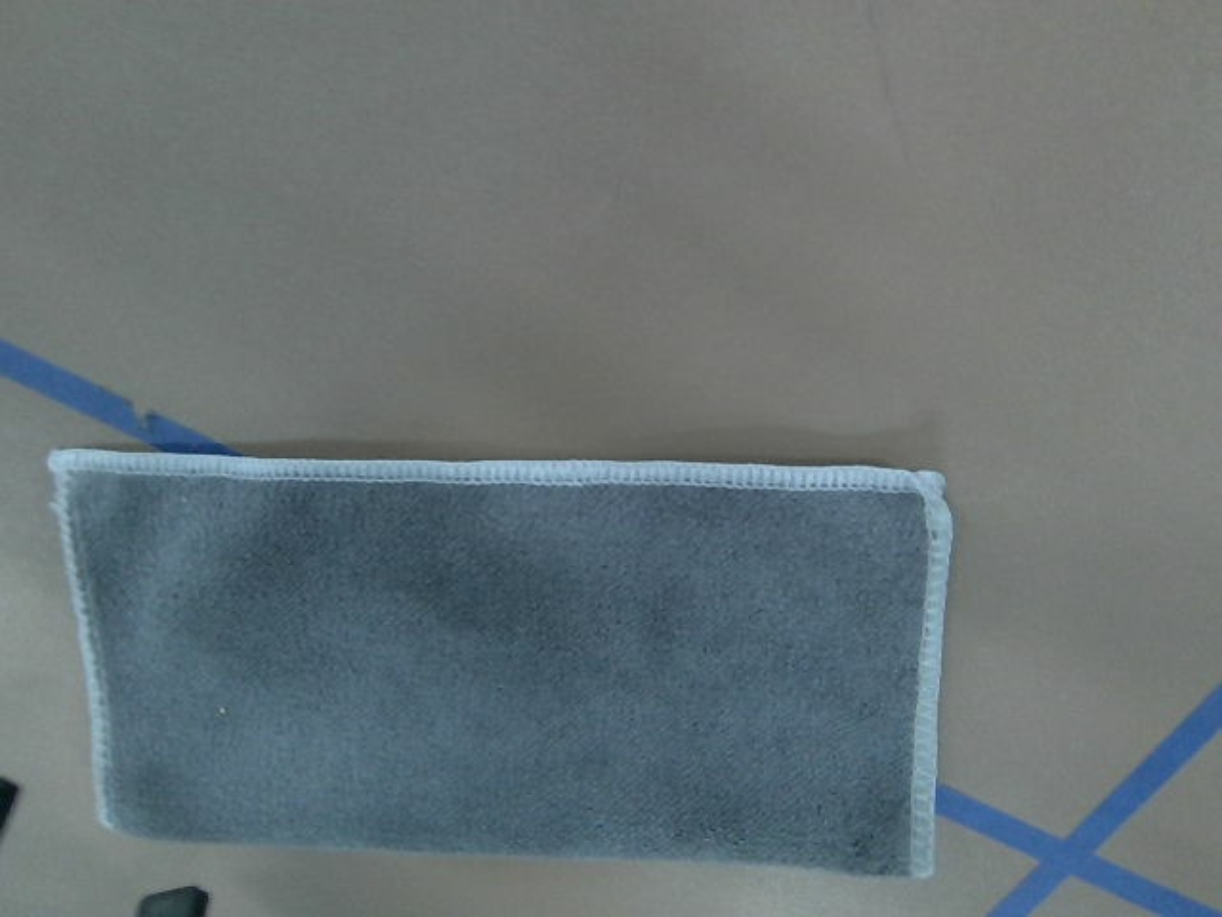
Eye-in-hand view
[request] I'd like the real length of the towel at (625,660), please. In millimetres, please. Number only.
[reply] 245
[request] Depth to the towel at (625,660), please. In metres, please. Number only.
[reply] 0.243
